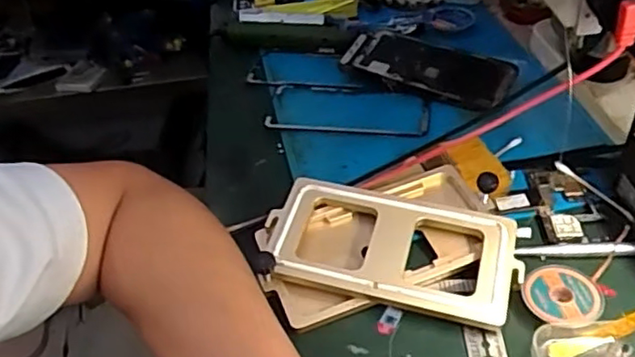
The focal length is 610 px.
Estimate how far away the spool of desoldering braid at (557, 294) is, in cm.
37.2
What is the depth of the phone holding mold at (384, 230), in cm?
39.7
